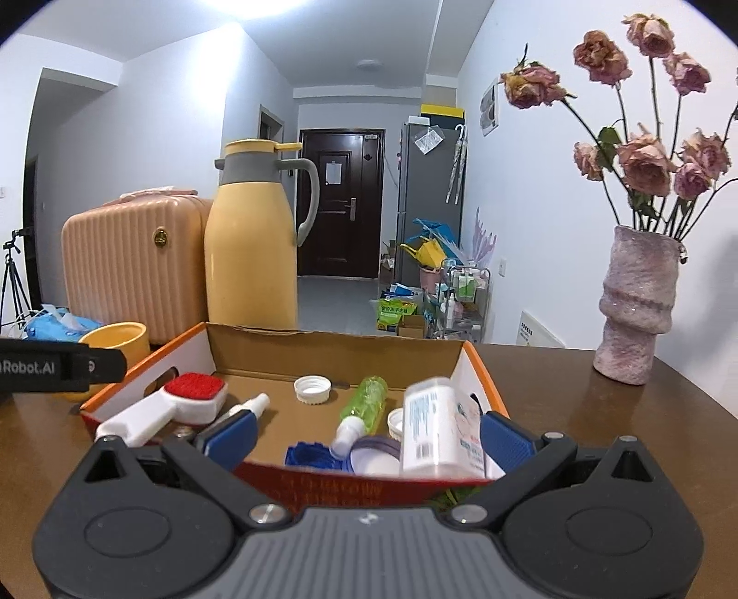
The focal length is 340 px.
camera range to the spot at column 306, row 204 - 14.7 feet
the white labelled bottle at column 438, row 424 or the open cardboard box at column 480, row 369 farther away - The open cardboard box
the spot at column 422, row 45 depth value - 8.0 feet
the white labelled bottle at column 438, row 424 / the green spray bottle at column 365, row 406 distance - 0.4 feet
